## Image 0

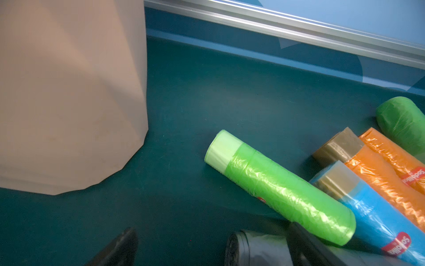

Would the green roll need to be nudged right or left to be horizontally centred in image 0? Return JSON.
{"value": "left"}
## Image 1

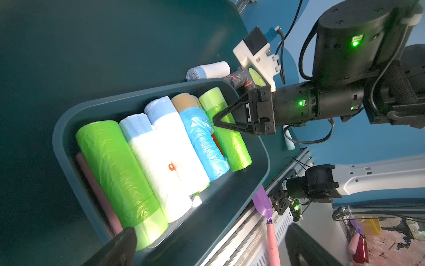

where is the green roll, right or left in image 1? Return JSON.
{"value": "left"}
